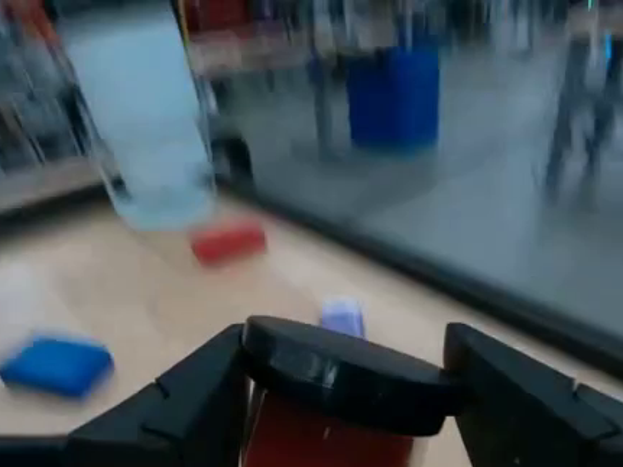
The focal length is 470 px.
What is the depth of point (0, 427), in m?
0.27
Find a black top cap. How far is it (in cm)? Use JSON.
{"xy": [375, 388], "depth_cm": 7.7}
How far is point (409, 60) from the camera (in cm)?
283.8
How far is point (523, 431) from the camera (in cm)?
7.1
